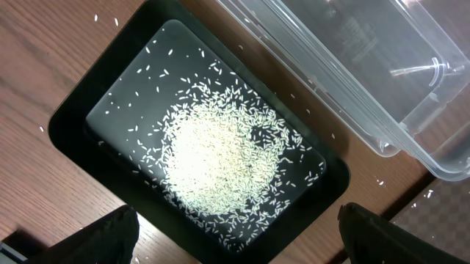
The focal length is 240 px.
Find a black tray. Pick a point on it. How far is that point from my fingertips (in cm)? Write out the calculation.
Where the fingertips would meet: pixel (234, 216), depth ≈ 9.5 cm
Black tray: pixel (77, 131), depth ≈ 26.5 cm
Forward = object depth − fingertip depth = 26.5 − 9.5 = 17.0 cm
Right of the fingertips ≈ -17.7 cm
Down from the fingertips ≈ -3.4 cm
Distance = √(forward² + right² + down²) = √(17.0² + (-17.7)² + (-3.4)²) = 24.8 cm
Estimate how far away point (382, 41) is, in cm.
25.8
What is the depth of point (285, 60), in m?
0.262
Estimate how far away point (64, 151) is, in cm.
24.2
